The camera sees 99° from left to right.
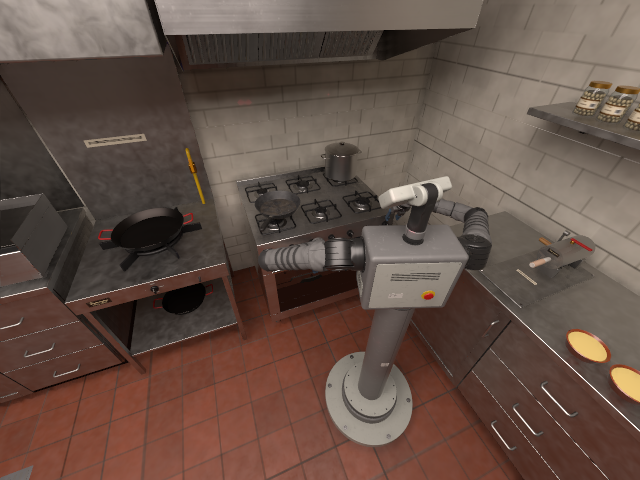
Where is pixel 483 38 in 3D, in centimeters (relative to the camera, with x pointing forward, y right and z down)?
(162.8, 97.1, -119.7)

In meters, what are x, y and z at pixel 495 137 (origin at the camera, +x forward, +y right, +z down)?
(1.702, 1.090, -0.636)

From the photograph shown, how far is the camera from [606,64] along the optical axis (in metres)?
1.169

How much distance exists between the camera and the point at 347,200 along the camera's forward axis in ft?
6.149

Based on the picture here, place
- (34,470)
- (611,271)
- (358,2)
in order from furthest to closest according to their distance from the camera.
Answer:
(34,470) → (611,271) → (358,2)

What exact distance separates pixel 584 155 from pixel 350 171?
1.231 meters

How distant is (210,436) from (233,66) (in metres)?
2.124

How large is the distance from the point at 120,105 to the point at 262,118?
2.552 ft

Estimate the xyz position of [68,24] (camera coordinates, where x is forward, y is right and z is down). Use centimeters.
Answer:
(84.0, -77.1, -66.1)

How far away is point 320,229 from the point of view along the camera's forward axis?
1632 millimetres

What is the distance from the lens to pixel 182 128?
1.644m

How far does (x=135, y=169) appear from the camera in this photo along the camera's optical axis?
1.686 metres

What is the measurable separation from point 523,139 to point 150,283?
2.172 metres

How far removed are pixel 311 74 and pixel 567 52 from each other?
132.0 cm

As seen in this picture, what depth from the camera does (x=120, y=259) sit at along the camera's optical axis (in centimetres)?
151.3

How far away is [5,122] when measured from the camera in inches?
54.43

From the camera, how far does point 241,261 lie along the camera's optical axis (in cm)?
251.9

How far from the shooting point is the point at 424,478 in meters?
1.447

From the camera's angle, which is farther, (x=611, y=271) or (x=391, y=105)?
(x=391, y=105)

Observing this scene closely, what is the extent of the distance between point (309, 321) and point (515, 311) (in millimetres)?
1387

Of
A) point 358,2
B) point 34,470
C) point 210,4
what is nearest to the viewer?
point 210,4

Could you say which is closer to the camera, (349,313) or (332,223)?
(332,223)

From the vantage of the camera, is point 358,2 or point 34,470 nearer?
point 358,2
